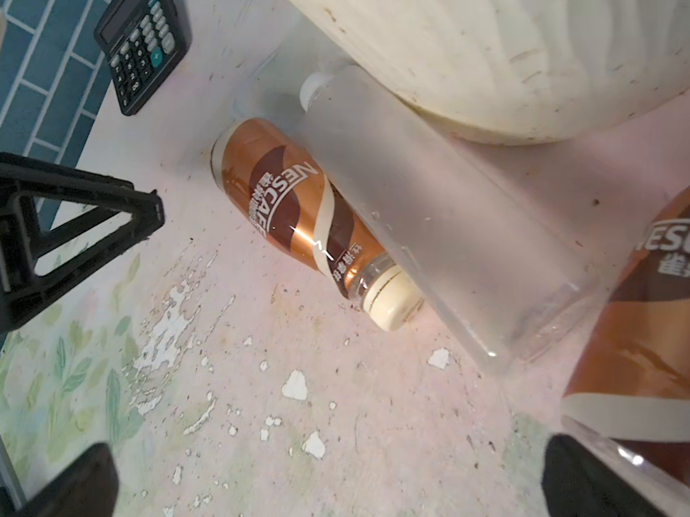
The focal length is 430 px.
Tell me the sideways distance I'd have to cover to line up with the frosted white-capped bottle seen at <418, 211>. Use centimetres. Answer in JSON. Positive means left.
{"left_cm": -4.6}

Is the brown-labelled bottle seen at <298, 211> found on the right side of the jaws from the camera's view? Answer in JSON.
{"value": false}

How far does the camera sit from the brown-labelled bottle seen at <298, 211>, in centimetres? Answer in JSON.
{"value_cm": 25.4}

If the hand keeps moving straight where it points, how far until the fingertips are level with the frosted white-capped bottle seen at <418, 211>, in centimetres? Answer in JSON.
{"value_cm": 11.9}

